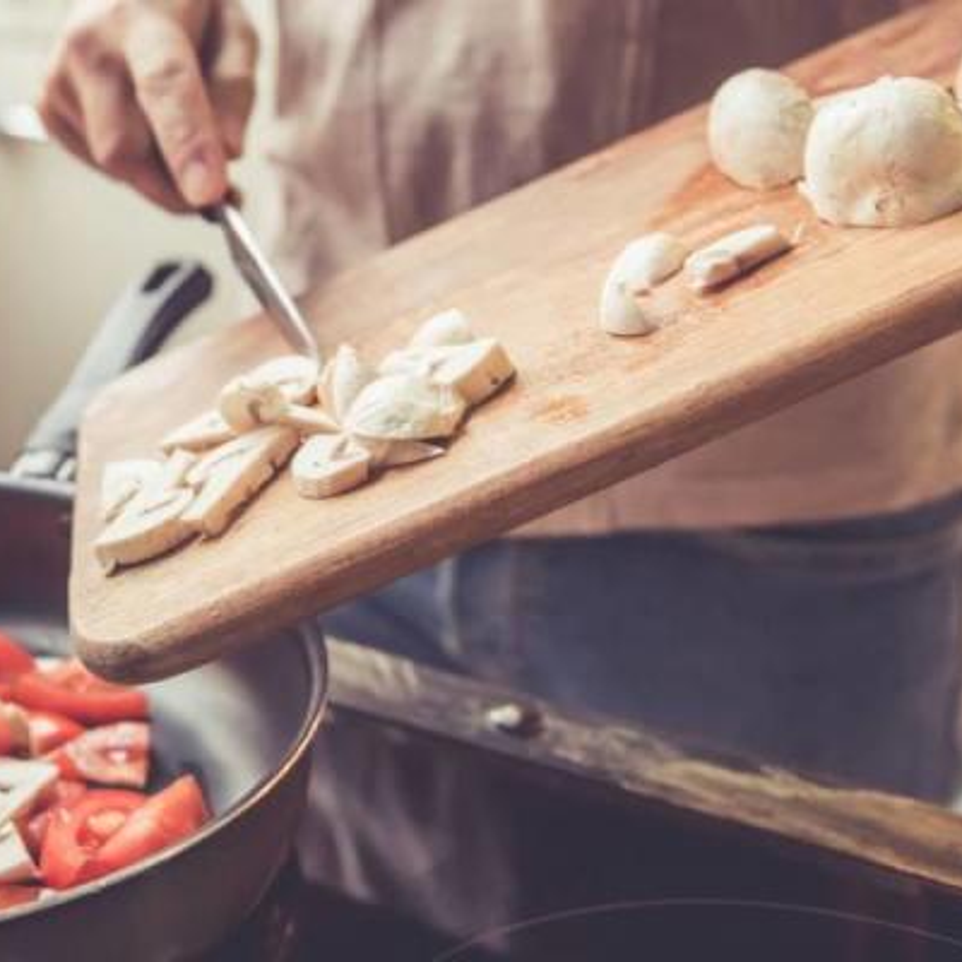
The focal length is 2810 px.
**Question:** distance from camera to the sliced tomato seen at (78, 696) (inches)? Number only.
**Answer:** 37.0

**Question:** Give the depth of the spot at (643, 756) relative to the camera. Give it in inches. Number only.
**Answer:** 35.4

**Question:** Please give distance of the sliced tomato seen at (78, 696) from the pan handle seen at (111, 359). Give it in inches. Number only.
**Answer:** 5.1

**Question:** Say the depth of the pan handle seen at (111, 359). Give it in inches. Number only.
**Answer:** 39.2

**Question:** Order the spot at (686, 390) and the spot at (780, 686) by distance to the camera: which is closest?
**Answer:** spot at (686, 390)

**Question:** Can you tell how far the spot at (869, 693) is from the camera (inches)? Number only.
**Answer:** 43.0

